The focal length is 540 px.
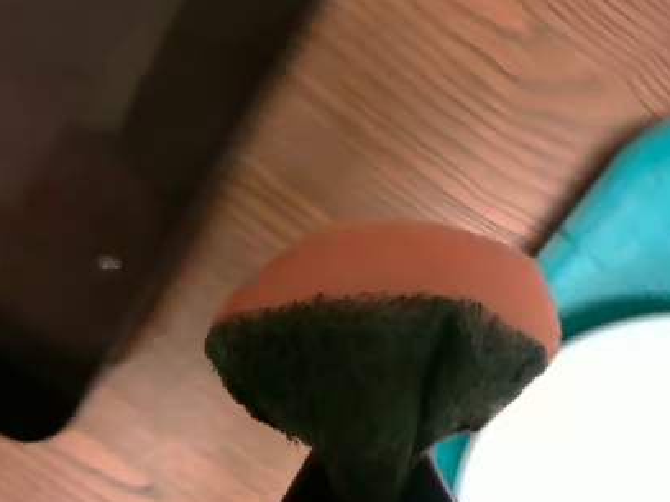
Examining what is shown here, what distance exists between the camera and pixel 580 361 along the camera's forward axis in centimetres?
23.9

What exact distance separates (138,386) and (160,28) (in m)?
0.164

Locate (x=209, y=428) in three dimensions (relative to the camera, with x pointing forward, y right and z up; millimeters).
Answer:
(262, -61, -87)

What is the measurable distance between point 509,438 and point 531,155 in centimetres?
13.4

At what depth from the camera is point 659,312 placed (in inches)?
9.32

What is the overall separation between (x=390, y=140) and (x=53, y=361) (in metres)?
0.189

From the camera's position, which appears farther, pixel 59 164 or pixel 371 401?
pixel 59 164

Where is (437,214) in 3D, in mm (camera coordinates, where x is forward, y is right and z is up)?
(240, 47, 17)

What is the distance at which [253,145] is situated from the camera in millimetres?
242

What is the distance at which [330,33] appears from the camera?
0.233m

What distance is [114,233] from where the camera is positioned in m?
0.248

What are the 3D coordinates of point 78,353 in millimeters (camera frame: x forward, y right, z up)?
(257, -121, -49)

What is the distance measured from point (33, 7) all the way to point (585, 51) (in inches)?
9.35

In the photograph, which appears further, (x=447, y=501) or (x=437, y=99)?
(x=437, y=99)

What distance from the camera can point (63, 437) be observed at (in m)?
0.267

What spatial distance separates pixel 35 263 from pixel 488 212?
209 mm

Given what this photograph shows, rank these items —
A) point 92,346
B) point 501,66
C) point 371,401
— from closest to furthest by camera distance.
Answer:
point 371,401
point 501,66
point 92,346

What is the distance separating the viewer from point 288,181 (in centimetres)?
24.3

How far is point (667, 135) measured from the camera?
21.8 cm

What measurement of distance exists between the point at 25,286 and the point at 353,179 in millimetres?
160

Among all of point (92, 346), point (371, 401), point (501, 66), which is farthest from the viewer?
point (92, 346)

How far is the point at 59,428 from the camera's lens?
225 millimetres
